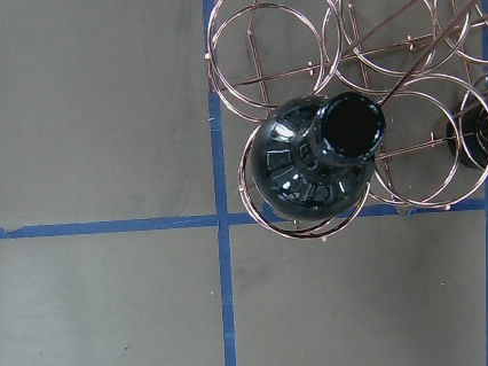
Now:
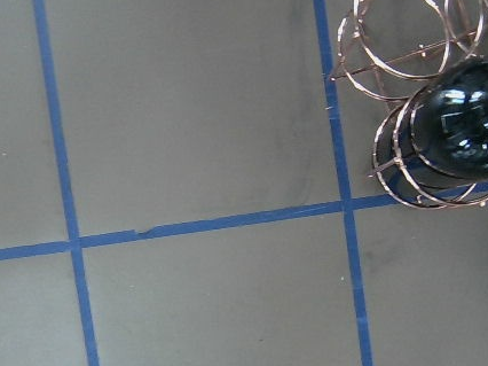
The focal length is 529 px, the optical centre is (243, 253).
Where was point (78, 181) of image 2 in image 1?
out of view
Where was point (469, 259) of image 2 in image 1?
[339, 284]
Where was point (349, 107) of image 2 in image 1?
[231, 120]
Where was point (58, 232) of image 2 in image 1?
out of view
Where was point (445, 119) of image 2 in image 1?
[269, 156]
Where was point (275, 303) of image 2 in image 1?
[143, 312]
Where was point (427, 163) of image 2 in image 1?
[263, 196]
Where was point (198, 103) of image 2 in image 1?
[76, 103]
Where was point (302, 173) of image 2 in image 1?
[179, 184]
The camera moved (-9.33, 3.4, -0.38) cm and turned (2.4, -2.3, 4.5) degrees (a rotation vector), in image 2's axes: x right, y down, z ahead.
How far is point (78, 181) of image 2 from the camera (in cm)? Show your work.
Match in image 1: out of view, so can't triangulate
Depth by eye ≈ 46.8 cm
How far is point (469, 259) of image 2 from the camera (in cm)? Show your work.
Match in image 1: (339, 284)
Lens distortion: small
Corrected for the turn = (339, 284) rotated by (-2.4, 2.3, -4.5) degrees = (364, 298)
Parallax in x = 364 - 469 = -105 px
Pixels from centre = 364 - 243 = 121 px
Depth = (focal length × move right - pixels from centre × move ahead) / parallax = (529 × (-9.33) - 121 × (-0.38)) / (-105) = (-4935.57 - (-45.98)) / (-105) = -4889.59 / (-105) = 46.6 cm
